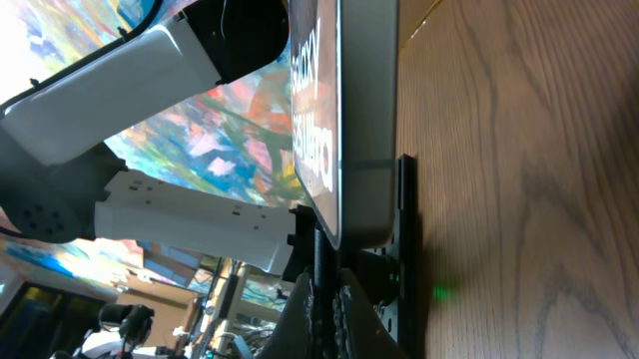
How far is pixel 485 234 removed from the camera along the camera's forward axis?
0.34 meters

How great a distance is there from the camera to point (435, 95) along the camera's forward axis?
1.743 ft

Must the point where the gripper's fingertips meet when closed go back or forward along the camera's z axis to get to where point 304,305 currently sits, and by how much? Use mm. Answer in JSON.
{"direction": "back", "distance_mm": 19}

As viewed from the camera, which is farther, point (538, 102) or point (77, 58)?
point (77, 58)

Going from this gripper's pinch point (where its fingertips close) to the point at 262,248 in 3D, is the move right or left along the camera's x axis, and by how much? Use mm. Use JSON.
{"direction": "left", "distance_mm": 57}

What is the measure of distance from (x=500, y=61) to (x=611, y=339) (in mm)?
328

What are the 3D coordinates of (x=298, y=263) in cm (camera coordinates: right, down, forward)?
(-2.0, 9.1, 34.3)

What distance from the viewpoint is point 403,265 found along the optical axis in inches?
15.94

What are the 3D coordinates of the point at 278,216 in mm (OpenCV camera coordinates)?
(-43, 44, 365)

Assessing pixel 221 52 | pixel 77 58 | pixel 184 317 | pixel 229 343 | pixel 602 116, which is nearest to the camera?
pixel 221 52

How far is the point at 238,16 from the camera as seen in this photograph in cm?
22.0

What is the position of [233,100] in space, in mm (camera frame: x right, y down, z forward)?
(-263, -245, 1021)

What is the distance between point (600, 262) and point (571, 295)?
0.03 m

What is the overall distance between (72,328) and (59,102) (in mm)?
4729

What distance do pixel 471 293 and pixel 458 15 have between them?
0.47m

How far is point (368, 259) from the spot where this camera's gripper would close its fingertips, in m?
0.32

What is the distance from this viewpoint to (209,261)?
2.09m

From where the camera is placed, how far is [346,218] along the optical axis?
46 millimetres

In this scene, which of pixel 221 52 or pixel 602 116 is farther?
pixel 602 116

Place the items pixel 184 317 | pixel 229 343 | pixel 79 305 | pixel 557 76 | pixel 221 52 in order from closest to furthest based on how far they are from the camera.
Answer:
1. pixel 221 52
2. pixel 557 76
3. pixel 229 343
4. pixel 184 317
5. pixel 79 305

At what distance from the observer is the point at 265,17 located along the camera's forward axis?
0.22 m

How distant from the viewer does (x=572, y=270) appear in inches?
9.63

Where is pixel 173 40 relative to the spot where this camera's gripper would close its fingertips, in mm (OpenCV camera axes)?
(-102, -133, 135)

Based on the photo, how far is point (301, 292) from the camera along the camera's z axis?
81mm

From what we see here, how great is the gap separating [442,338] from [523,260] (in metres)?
0.12

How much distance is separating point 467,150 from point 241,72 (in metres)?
0.30

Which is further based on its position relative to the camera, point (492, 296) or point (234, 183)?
point (234, 183)
